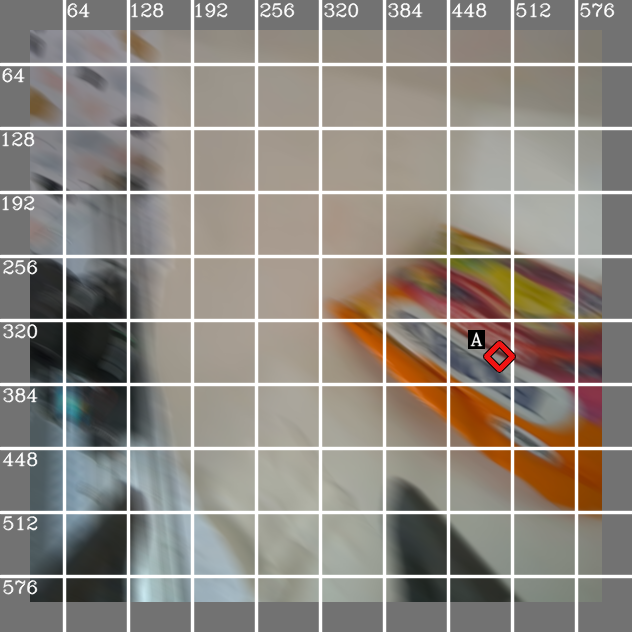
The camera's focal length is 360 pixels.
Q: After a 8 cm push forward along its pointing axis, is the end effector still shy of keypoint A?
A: Yes.
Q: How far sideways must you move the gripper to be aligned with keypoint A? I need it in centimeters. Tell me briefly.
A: Close to 13.7 cm to the right.
